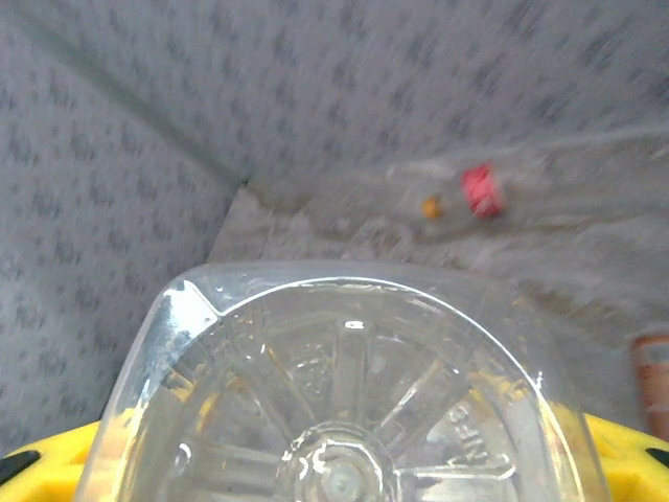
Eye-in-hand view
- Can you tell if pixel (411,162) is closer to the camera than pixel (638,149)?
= No
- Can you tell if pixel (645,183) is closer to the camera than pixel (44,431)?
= Yes
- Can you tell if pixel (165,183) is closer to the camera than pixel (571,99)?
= No
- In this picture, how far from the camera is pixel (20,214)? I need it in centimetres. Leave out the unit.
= 64.4
